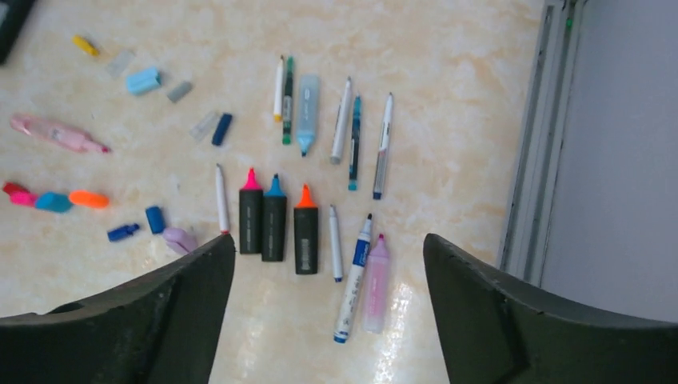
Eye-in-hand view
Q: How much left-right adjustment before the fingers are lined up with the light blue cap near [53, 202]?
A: 32.5cm left
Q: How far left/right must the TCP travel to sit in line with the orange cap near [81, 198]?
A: 28.9cm left
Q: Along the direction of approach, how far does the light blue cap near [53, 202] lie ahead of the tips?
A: Approx. 16.7cm
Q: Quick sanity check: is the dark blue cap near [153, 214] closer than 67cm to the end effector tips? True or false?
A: True
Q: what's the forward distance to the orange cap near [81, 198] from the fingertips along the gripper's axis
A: Approx. 16.8cm
